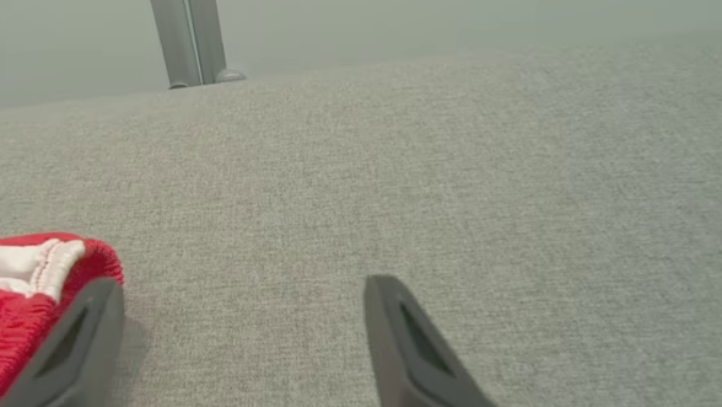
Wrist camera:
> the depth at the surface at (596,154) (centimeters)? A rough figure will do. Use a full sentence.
Along the camera's viewing axis, the surface at (596,154) is 30 cm out.
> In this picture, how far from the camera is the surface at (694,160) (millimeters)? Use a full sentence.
The surface at (694,160) has a depth from the camera of 293 mm.
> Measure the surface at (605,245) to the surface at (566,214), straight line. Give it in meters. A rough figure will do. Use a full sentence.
The distance from the surface at (605,245) to the surface at (566,214) is 0.02 m.
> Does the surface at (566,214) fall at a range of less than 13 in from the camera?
Yes.
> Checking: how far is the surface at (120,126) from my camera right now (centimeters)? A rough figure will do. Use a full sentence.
From the viewpoint of this photo, the surface at (120,126) is 34 cm away.
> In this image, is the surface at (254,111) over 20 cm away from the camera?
Yes.
